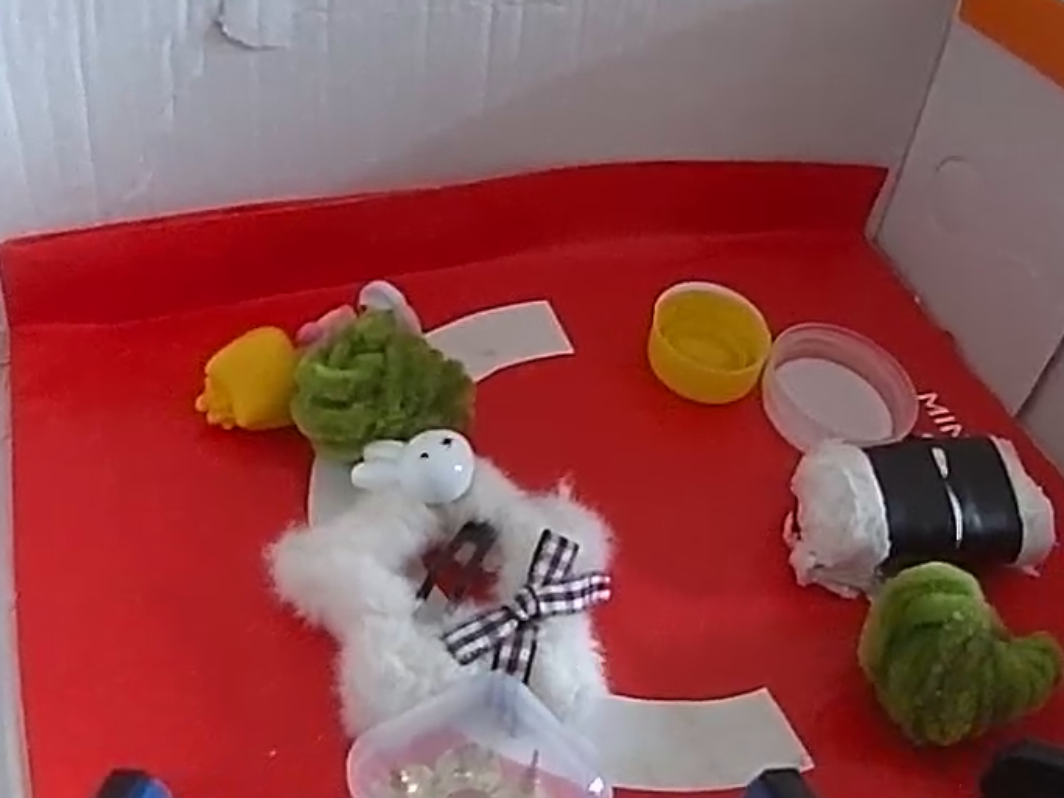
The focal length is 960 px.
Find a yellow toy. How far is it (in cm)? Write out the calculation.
Position in the image: (245, 378)
Opposite edges: (243, 430), (252, 331)
Span in pixels = sqrt((252 - 243)**2 + (430 - 331)**2) = 99 px
Actual span ~ 2.1 cm
Distance from the camera = focal length * actual span / span in pixels = 960 * 2.1 / 99 = 20.4 cm
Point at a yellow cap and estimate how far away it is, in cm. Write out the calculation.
Position in the image: (707, 341)
Opposite edges: (648, 329), (768, 359)
Span in pixels = sqrt((768 - 648)**2 + (359 - 329)**2) = 124 px
Actual span ~ 3.1 cm
Distance from the camera = focal length * actual span / span in pixels = 960 * 3.1 / 124 = 24.0 cm
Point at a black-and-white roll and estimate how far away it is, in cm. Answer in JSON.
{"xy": [917, 506], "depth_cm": 18.3}
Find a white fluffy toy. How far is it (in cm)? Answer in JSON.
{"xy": [451, 576], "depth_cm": 17.2}
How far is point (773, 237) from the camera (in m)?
0.270
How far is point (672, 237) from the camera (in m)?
0.261
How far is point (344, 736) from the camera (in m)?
0.160
